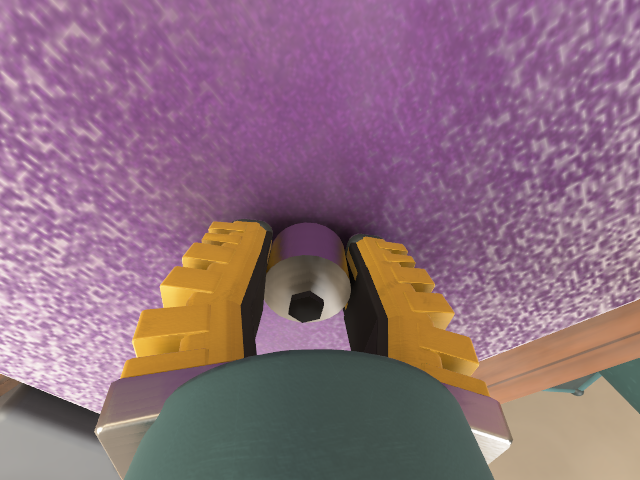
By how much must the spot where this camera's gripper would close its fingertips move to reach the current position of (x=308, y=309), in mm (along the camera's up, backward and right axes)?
(-12, 19, 1)

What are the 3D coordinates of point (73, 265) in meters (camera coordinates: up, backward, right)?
(-0.013, -0.138, -0.128)

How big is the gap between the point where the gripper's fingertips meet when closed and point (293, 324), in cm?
6.7

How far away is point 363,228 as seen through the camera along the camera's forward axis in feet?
0.440

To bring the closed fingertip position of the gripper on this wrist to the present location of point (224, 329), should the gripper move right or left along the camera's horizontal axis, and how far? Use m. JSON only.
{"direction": "left", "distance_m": 0.018}

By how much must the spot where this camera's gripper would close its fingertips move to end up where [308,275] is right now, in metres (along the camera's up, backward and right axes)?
(0.000, 0.014, 0.001)

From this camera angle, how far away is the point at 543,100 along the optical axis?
0.349 ft

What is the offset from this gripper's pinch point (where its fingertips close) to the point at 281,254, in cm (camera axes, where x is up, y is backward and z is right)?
(0.8, 1.4, -1.0)

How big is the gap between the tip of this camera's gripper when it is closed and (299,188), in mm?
37

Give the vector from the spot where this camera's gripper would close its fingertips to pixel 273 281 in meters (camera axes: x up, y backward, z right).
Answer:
(-0.003, 0.013, -0.013)

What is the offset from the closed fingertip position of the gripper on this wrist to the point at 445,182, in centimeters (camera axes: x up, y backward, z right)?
(4.0, -0.6, 6.4)

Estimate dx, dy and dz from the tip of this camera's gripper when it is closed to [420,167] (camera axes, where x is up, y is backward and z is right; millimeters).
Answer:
(46, -1, 50)

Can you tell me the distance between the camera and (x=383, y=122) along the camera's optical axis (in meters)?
0.108

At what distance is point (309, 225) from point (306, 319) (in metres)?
0.041

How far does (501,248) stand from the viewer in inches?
5.69

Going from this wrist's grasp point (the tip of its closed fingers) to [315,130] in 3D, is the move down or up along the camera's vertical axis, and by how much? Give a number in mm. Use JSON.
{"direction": "up", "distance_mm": 58}

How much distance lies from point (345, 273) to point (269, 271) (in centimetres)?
2.9

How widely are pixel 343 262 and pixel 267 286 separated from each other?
0.032 m

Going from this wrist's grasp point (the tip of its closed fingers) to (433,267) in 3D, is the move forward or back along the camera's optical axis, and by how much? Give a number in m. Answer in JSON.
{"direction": "forward", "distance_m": 0.032}

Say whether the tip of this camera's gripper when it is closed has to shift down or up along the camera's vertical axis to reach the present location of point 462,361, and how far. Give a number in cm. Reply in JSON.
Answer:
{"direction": "down", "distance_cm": 1.8}
